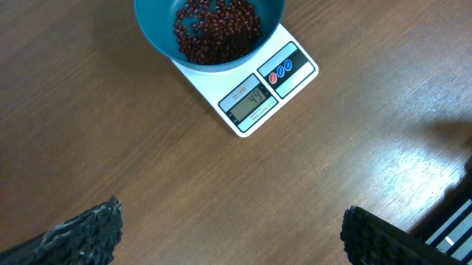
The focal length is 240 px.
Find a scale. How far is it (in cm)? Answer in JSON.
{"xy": [248, 91], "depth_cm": 33.5}
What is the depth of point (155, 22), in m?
0.29
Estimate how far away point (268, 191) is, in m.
0.34
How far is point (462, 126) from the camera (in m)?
0.35
